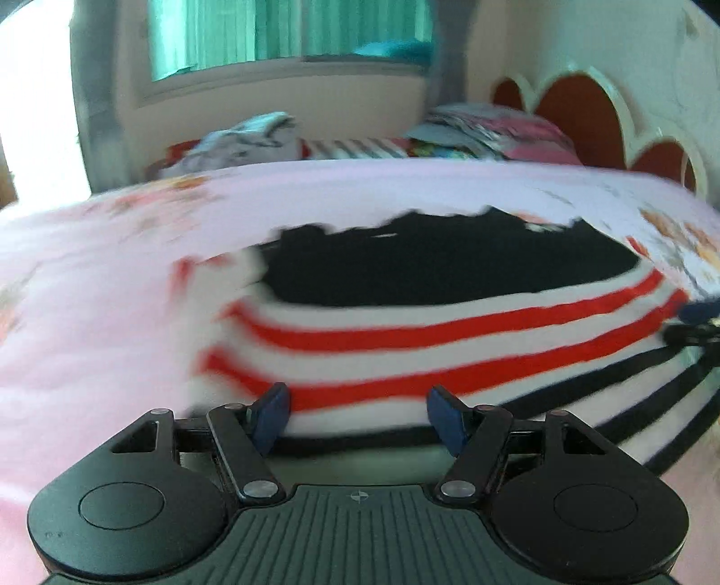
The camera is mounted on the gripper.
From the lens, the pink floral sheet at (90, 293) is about 21.6 cm away.
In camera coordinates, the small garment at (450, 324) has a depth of 20.3 cm.
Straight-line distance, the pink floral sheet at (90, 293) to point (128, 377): 11.6 cm.
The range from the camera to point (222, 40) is 124.2 cm.
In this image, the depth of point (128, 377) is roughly 16.3 cm.
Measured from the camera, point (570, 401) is 16.4 cm away.
